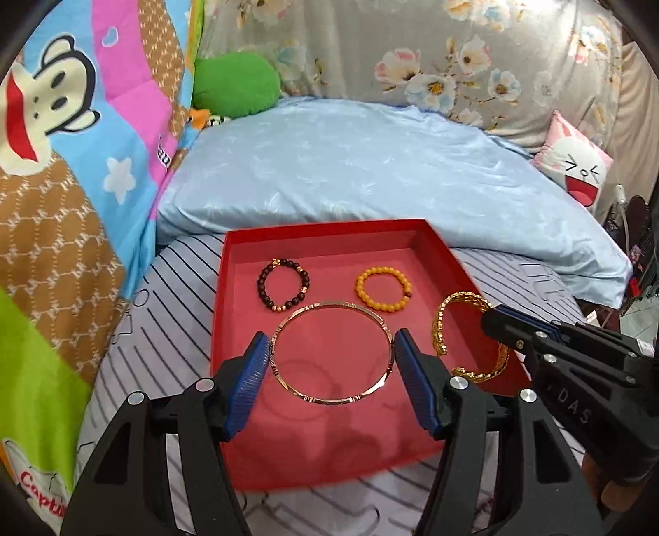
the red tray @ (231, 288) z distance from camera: 247 millimetres.
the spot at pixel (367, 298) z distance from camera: 259 millimetres.
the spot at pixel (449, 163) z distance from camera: 509 millimetres.
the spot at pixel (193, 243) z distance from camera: 310 millimetres.
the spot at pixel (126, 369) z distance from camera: 175 millimetres.
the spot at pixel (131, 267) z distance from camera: 258 millimetres.
